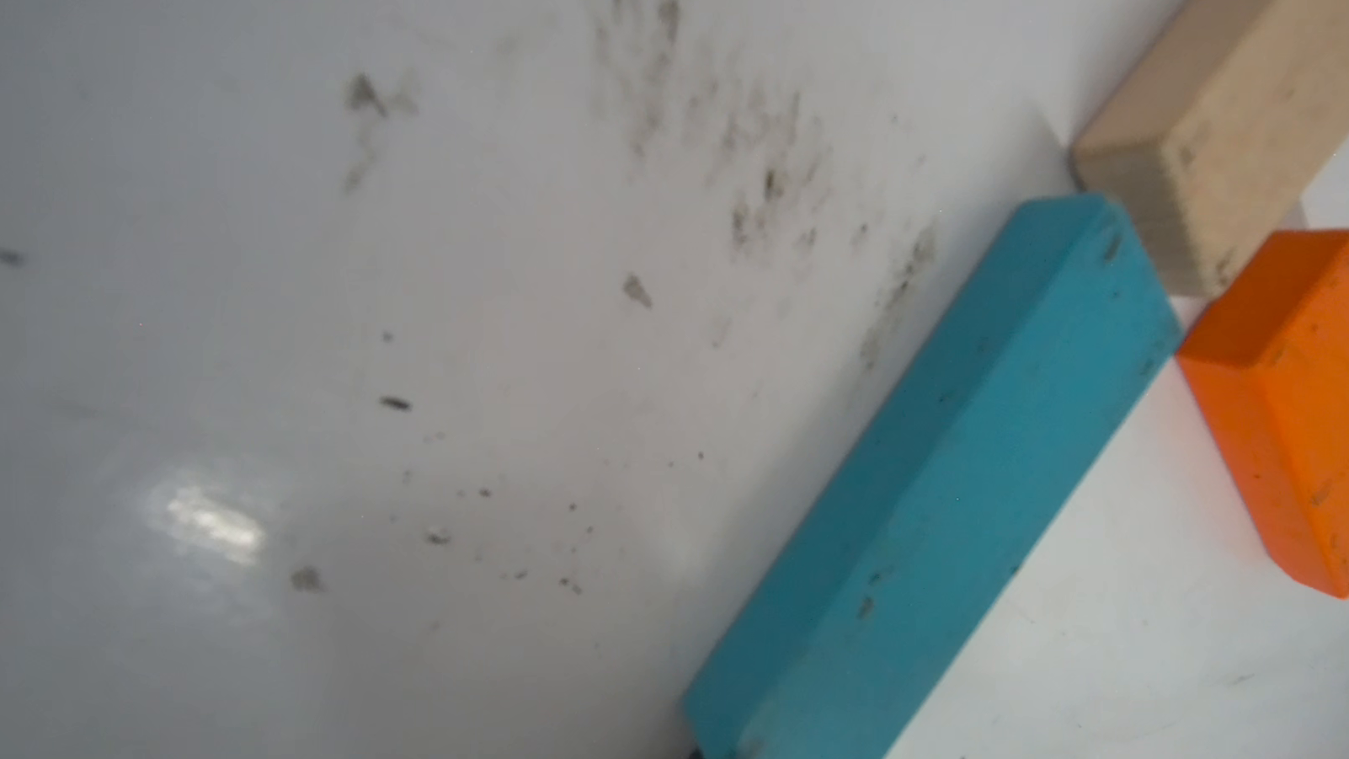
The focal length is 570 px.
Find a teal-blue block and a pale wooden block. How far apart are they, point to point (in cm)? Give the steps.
Teal-blue block: pixel (1054, 339), depth ≈ 7.5 cm
Pale wooden block: pixel (1278, 54), depth ≈ 7.5 cm
Offset across the image ≈ 4.6 cm
Depth offset = 7.5 - 7.5 = 0.0 cm
Total distance = √(offset across the image² + depth offset²) = √(4.6² + 0.0²) = 4.6 cm
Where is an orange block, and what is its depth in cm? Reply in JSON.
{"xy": [1284, 353], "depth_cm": 9.8}
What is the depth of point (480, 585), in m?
0.072
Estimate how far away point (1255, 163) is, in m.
0.080
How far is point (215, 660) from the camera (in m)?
0.064
